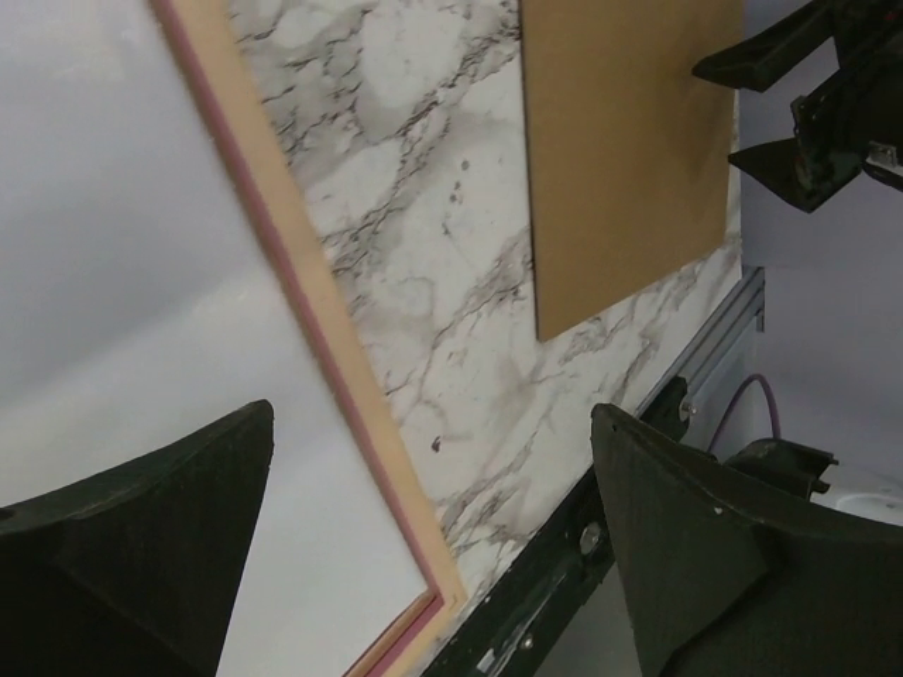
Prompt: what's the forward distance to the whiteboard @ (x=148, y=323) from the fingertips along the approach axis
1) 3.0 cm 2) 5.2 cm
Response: 2

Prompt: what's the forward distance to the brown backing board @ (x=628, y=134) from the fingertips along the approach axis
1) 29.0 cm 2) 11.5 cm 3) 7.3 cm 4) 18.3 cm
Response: 1

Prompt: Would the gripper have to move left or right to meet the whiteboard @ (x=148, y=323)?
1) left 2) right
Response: 1

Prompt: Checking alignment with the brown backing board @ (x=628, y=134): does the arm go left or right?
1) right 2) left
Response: 1

